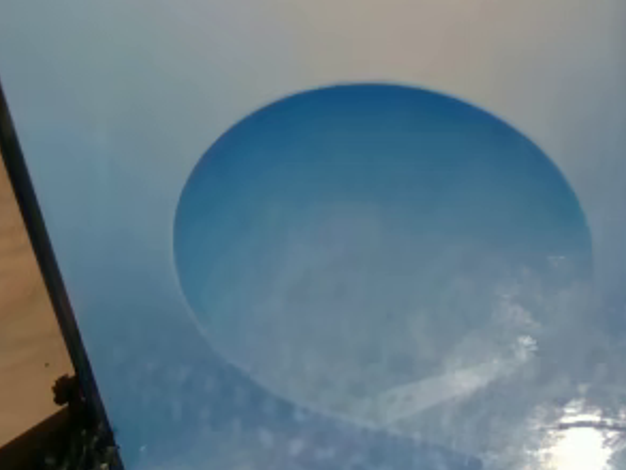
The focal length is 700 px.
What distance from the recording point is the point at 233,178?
0.233 feet

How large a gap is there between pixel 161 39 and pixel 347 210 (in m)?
0.024

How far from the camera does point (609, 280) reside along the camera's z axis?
70 mm

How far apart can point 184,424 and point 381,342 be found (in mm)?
27

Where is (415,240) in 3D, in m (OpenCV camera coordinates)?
(0.011, 0.001, 0.071)

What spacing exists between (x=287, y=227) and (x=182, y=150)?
0.043ft

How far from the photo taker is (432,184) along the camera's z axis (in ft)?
0.223

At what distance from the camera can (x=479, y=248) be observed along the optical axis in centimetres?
7.0

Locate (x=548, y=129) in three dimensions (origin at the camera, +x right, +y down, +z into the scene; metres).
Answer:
(0.022, -0.010, 0.063)

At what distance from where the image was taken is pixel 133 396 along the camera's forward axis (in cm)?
8.7

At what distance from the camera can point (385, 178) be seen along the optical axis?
0.225ft

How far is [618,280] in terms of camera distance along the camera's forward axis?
70 mm

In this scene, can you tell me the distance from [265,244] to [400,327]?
18 millimetres

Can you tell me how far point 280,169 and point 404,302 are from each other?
0.065ft

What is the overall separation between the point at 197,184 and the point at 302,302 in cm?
1.7

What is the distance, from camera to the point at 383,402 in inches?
3.26

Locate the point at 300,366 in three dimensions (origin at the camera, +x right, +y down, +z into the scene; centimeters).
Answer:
(-0.1, 1.5, 8.2)

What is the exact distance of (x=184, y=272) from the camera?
0.253ft
